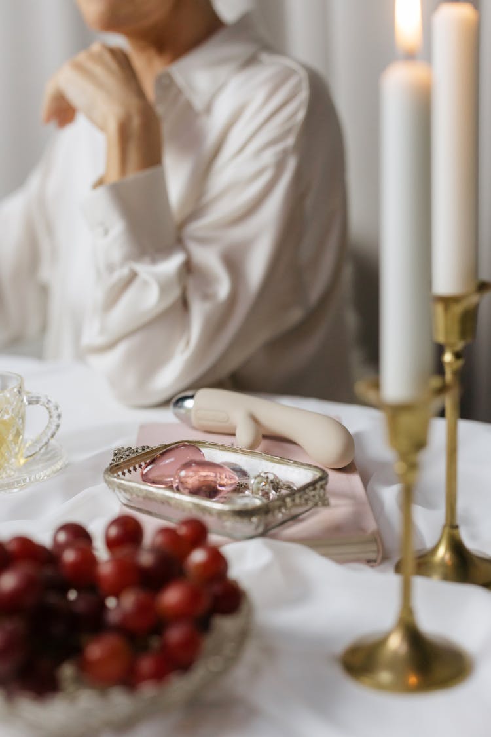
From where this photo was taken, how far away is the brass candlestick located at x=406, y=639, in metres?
Close to 0.767 metres.
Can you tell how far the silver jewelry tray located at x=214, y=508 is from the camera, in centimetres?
89.3 centimetres from the camera.
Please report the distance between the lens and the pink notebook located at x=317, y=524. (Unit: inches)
Approximately 36.4 inches.
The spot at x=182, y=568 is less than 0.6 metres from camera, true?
no
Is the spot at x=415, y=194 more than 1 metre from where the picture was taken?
no
